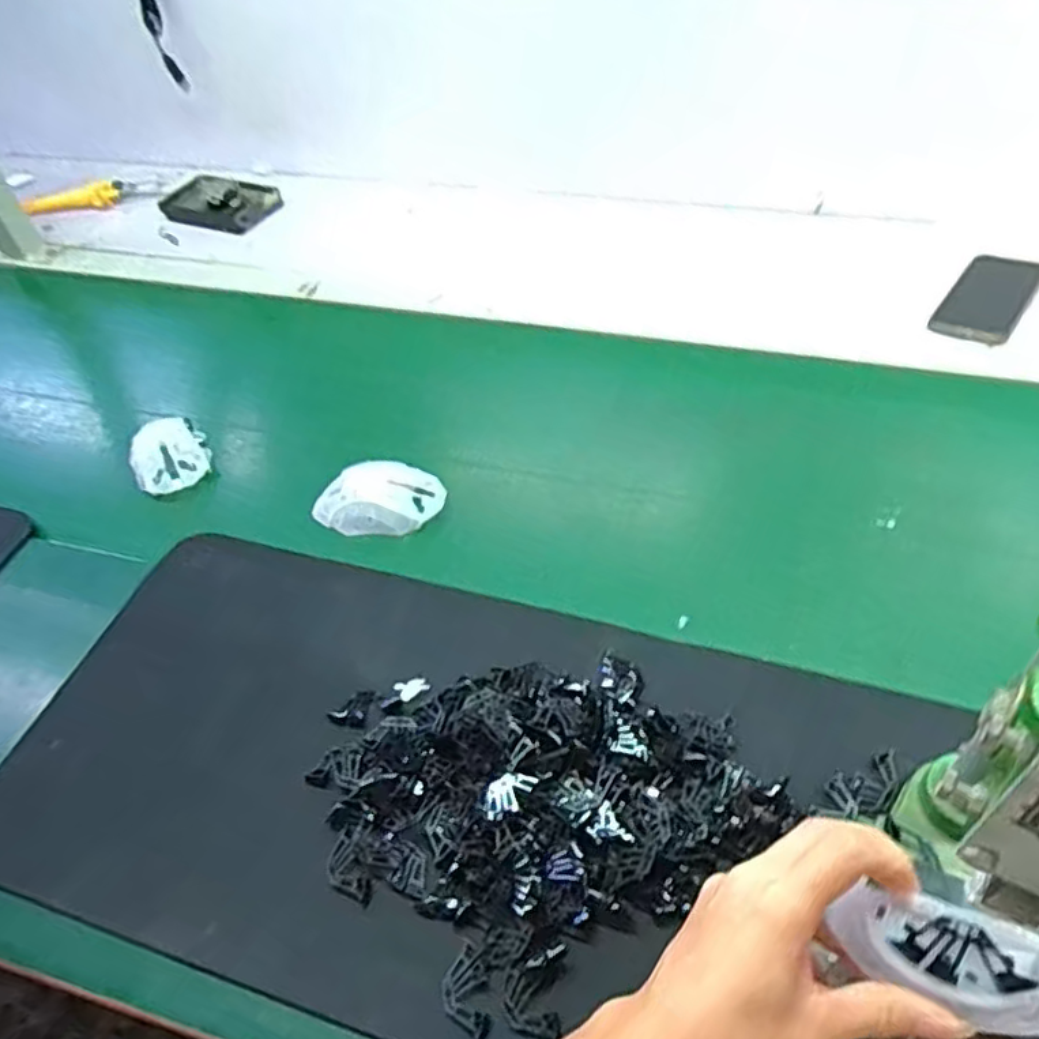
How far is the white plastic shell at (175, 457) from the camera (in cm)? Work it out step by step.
Edge pixels: (128, 457), (212, 457)
Real size ≈ 7.7 cm
Size in the image = 212 − 128 = 84 px
Focal length ≈ 800 px
Depth = focal length × real size ÷ size in the image = 800 × 7.7 ÷ 84 = 73.3 cm
